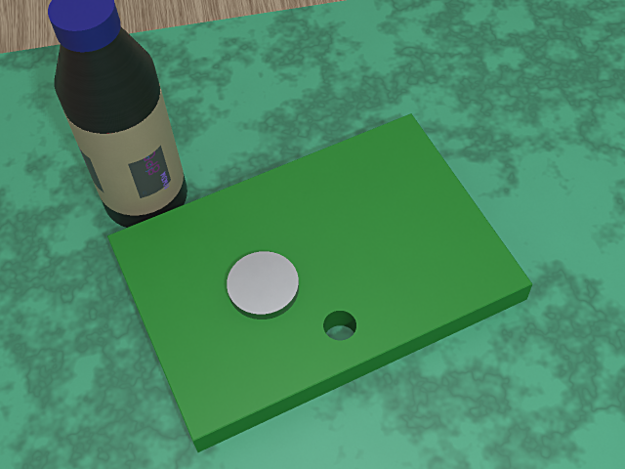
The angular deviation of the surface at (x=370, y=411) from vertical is 90 deg.
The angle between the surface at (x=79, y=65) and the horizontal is 68 deg.
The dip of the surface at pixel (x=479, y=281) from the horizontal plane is 0 deg.
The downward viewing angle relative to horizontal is 58 deg.
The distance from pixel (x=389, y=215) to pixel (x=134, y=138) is 6 inches.
